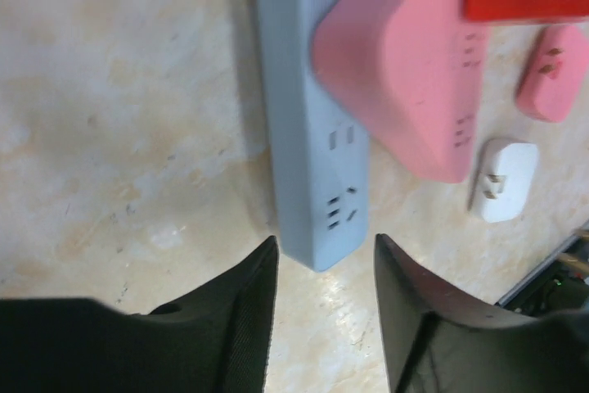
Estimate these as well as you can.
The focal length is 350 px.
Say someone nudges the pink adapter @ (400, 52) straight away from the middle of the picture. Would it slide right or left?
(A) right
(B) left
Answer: A
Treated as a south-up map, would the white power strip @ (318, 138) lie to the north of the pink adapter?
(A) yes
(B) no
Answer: A
